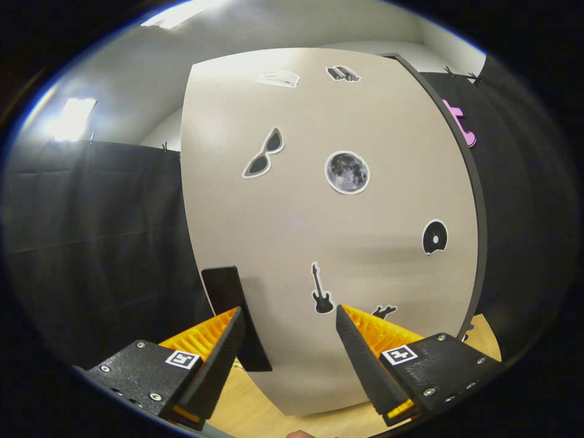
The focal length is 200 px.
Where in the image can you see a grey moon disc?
[347,172]

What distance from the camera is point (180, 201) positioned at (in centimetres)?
121.2

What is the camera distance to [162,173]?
1.095 metres

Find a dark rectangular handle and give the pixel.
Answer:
(224, 288)

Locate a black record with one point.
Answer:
(435, 236)

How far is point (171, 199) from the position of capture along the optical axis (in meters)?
1.137

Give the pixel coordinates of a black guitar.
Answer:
(319, 295)

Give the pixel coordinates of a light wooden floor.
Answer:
(260, 413)

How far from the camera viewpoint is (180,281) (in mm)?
997

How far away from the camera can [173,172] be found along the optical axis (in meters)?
1.195
